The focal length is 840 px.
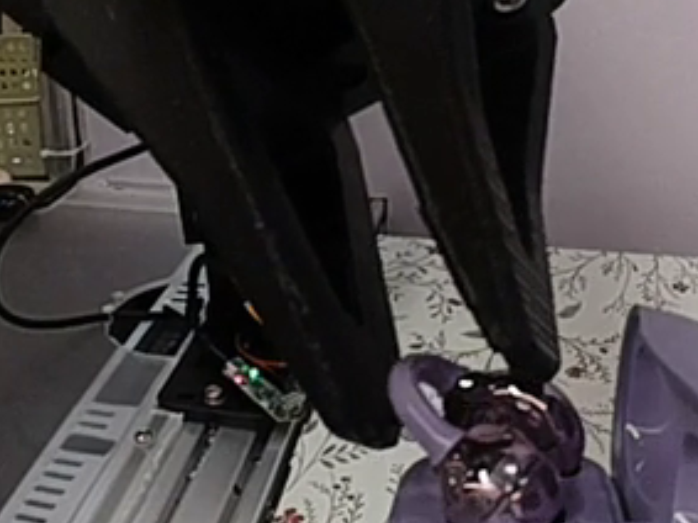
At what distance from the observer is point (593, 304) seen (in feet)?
1.851

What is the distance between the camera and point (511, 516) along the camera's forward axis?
0.266ft

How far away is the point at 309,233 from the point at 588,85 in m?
0.588

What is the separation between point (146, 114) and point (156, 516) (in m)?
0.322

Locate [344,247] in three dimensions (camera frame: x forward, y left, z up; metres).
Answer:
(0.104, 0.001, 0.002)

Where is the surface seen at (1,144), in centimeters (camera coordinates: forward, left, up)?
(76.7, 34.0, 10.7)

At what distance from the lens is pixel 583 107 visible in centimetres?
65.3

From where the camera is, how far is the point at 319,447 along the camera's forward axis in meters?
0.438

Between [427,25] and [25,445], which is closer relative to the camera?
[427,25]

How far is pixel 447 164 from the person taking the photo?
3.90 inches

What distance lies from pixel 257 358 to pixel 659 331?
1.324 feet

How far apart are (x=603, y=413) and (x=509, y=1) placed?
35.7 centimetres

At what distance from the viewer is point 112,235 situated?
66.8 centimetres

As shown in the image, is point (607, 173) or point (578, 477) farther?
point (607, 173)

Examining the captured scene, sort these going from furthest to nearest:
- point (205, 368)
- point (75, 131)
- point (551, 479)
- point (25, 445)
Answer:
point (75, 131)
point (205, 368)
point (25, 445)
point (551, 479)

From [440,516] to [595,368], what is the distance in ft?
1.412

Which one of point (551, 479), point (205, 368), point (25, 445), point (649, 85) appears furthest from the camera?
point (649, 85)

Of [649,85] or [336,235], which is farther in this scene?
[649,85]

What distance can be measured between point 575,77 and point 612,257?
0.148 m

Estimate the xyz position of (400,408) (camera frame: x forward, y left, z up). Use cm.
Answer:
(9.6, -0.6, -1.7)

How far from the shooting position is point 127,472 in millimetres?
419

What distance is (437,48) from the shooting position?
0.097 m

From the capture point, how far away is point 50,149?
755 mm
